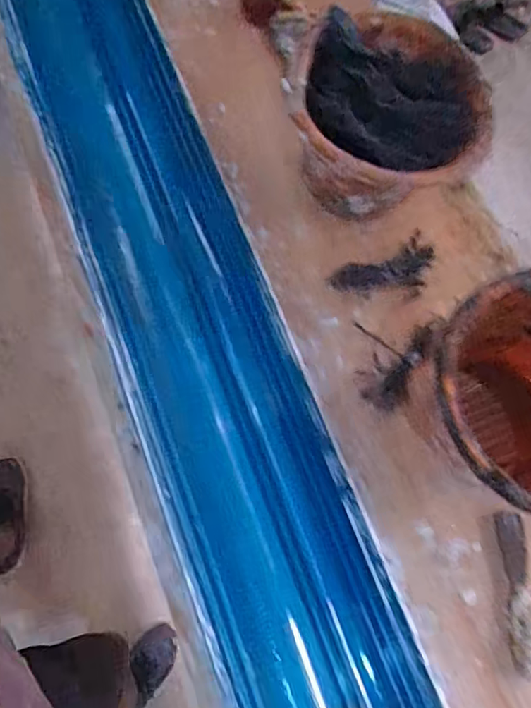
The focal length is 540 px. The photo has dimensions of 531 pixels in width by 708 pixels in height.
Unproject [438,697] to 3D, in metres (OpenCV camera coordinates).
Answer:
(0.166, 0.331, 0.521)

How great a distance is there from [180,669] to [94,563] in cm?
33.0

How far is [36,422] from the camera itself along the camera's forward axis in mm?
1502

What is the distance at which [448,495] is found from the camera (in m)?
0.65

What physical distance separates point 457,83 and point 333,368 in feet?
1.19

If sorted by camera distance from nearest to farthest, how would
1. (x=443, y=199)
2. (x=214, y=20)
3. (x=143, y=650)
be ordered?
(x=443, y=199) → (x=214, y=20) → (x=143, y=650)

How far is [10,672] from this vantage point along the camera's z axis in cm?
51.4

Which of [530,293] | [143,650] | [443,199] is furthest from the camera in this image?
[143,650]

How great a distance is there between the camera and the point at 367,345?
706 millimetres

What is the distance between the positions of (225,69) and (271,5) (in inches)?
4.70

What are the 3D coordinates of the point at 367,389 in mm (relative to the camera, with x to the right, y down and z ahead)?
(128, 45, 686)

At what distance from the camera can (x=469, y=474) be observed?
646mm

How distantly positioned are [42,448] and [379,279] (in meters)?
1.11

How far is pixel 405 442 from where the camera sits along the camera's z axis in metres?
0.66

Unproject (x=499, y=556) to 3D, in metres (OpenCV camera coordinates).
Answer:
(0.274, 0.237, 0.636)

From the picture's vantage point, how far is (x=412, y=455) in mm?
658

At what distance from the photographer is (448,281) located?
76.6cm

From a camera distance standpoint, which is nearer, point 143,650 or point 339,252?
point 339,252

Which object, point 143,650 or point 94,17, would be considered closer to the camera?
point 94,17

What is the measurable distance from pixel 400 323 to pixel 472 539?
277 mm

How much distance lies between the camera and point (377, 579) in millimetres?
569

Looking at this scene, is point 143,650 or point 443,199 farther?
point 143,650

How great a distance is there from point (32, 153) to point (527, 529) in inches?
60.44
